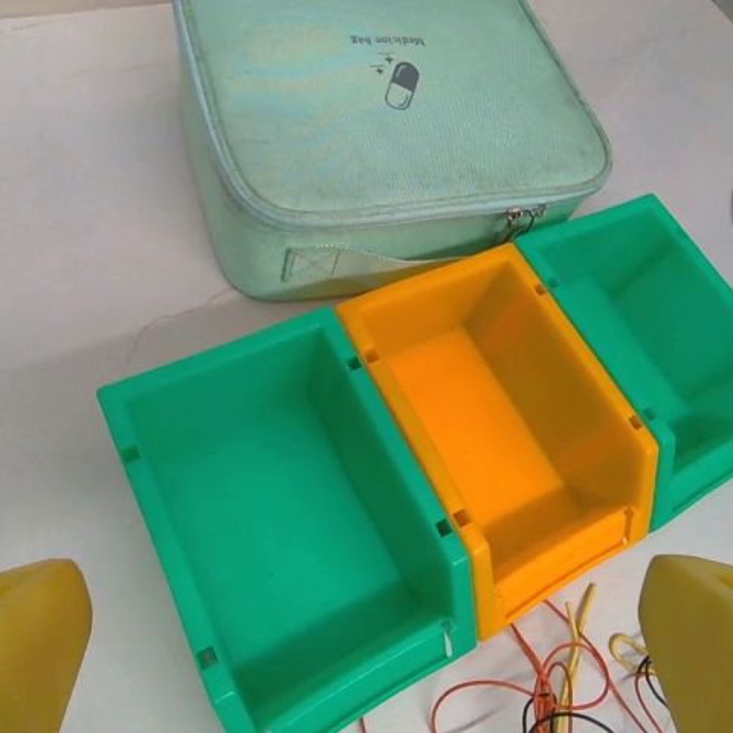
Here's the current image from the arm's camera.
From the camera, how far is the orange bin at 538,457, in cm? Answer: The camera is 37.5 cm from the orange bin at 538,457.
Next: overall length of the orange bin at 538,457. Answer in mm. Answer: I'd say 180 mm.
